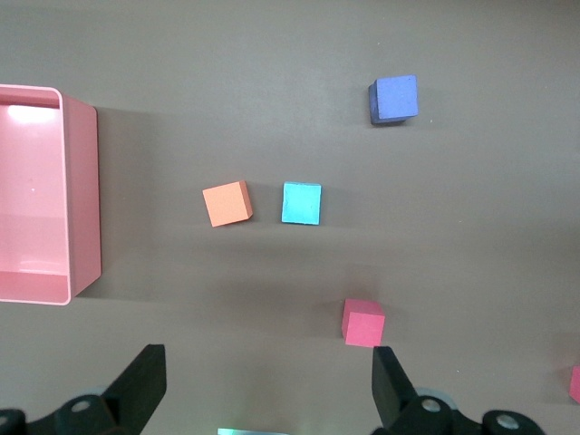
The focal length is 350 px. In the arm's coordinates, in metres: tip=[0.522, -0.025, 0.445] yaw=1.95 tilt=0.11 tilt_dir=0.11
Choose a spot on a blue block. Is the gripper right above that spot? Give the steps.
Blue block: at (301, 206)
Where the gripper would land: (293, 212)
Gap right in the image ~ 0.012 m
Gap up in the image ~ 0.010 m
Image right, in the arm's axes = (cos(yaw), sin(yaw)) = (cos(1.95), sin(1.95)) = (-0.370, 0.929)
Image up, in the arm's axes = (-sin(yaw), cos(yaw)) = (-0.929, -0.370)
Move = gap right * image right + gap up * image up = 0.012 * (-0.370, 0.929) + 0.010 * (-0.929, -0.370) = (-0.014, 0.007) m
Target = tip + move = (0.522, -0.025) + (-0.014, 0.007) = (0.508, -0.018) m
Length of the move = sqrt((-0.014)**2 + 0.007**2) = 0.016 m
Lined up (within 0.02 m)? 0.016 < 0.02, so yes
